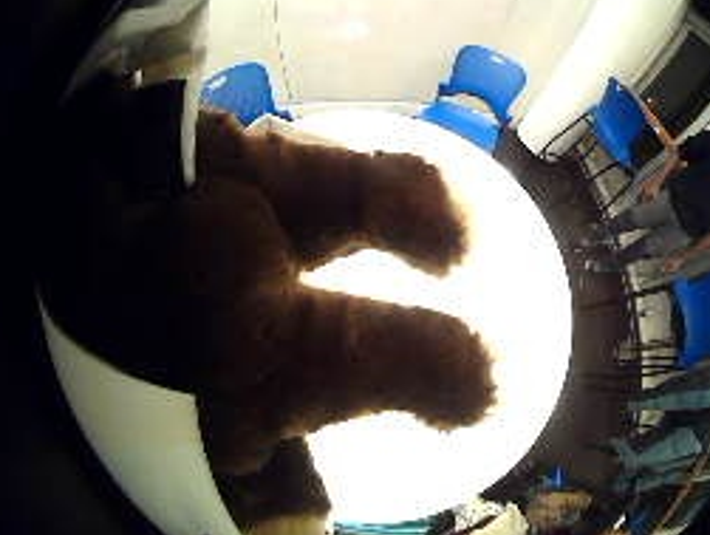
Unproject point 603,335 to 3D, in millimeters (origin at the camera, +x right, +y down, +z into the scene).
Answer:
(1870, 641, 889)

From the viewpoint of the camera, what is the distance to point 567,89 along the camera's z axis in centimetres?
70.6

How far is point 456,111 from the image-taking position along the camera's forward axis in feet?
3.304

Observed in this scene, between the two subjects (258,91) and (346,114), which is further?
(258,91)

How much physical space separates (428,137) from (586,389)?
1923 millimetres

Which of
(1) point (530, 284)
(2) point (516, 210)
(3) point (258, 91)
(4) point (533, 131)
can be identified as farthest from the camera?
(4) point (533, 131)

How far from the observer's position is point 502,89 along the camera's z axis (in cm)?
74.9

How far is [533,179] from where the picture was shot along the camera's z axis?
4.340ft

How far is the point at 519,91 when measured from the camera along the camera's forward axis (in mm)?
696

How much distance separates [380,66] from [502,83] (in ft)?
3.202

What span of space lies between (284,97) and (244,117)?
1.068 meters

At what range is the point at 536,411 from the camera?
307mm

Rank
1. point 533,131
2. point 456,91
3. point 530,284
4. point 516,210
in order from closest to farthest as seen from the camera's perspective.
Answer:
point 530,284 → point 516,210 → point 456,91 → point 533,131

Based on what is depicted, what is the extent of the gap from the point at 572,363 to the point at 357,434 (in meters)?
1.619

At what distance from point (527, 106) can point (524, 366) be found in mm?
2226

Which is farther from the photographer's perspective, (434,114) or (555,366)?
(434,114)

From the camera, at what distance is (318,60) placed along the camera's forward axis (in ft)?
4.075

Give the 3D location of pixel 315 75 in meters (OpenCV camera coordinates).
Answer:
(-0.445, -1.530, 1.369)

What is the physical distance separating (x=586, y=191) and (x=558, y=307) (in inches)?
88.66

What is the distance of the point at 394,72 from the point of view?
1.258 metres

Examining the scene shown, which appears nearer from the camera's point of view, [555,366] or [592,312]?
[555,366]

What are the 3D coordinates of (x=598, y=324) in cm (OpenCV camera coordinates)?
(181.4, 53.5, 92.8)

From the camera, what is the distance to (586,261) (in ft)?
3.505
